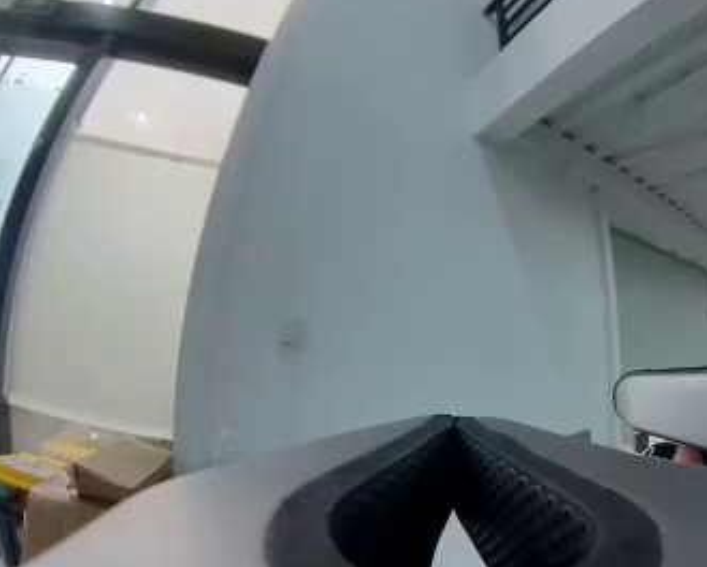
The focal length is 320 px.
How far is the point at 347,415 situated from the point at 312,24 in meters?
1.766

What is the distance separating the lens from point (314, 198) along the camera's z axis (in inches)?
49.78

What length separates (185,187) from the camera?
1.427 m

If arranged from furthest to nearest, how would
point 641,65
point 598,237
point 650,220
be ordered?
point 650,220
point 598,237
point 641,65

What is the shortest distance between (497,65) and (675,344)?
10.659 feet

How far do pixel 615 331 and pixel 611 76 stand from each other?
1590 mm

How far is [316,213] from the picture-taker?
1258 mm

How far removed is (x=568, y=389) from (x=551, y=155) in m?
1.429

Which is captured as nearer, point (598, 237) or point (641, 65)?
point (641, 65)

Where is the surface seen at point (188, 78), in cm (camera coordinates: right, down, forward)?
(-90.3, -101.0, 148.8)

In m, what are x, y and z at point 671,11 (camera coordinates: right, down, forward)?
(1.089, -1.024, 0.570)

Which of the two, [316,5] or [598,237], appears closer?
[316,5]

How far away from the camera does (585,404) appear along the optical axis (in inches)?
59.46

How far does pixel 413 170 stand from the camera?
1.409 meters

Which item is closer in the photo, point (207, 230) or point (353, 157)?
point (207, 230)

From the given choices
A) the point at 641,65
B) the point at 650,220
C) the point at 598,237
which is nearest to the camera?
the point at 641,65

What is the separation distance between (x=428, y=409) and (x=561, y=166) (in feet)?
5.585

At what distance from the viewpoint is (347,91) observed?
4.498ft

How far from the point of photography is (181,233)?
139.6 cm

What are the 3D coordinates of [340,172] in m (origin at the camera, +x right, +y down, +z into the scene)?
(-0.064, -0.451, 1.308)

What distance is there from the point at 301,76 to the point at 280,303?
3.240 feet

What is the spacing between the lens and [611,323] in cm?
164.8

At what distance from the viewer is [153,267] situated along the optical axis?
1346mm
